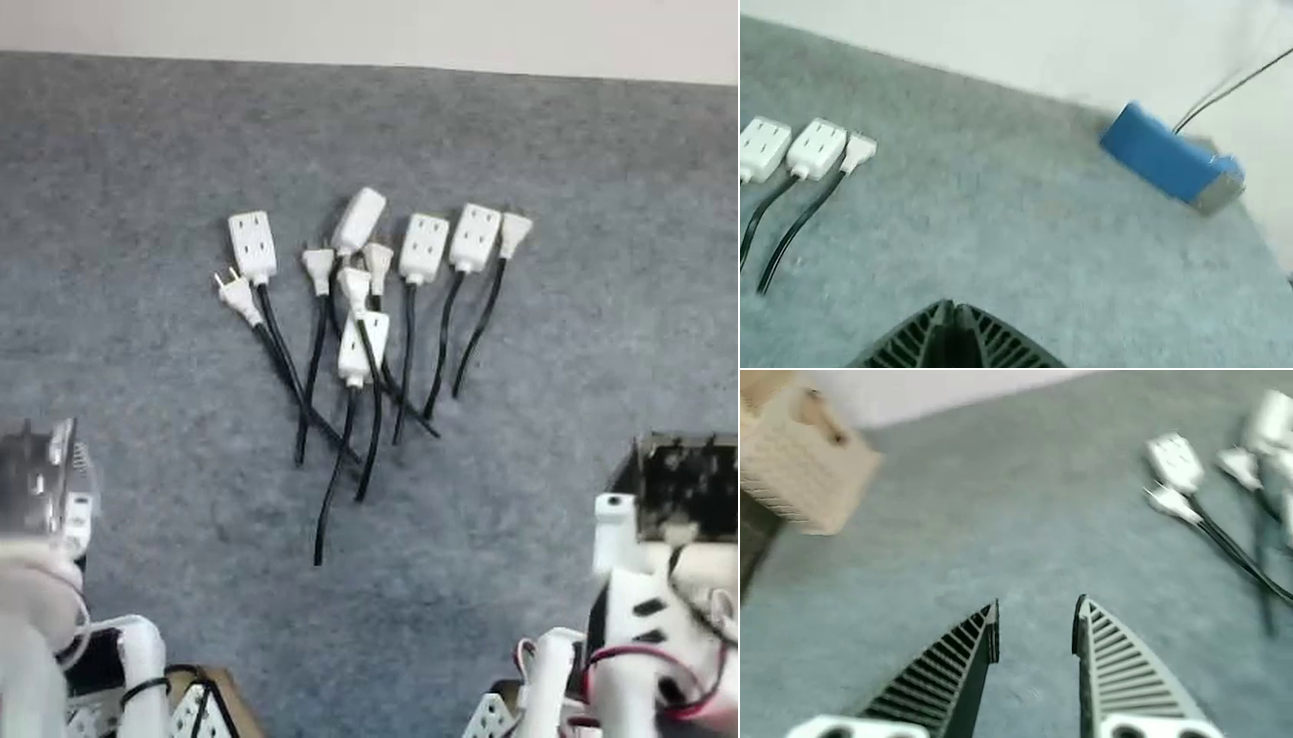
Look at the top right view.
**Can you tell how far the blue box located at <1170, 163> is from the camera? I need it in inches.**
18.9 inches

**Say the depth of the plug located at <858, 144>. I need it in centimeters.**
36.7 centimeters

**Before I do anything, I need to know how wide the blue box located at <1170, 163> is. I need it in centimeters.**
6.0 centimeters

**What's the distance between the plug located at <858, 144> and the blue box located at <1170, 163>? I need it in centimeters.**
32.7 centimeters

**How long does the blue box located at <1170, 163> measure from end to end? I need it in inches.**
6.2 inches

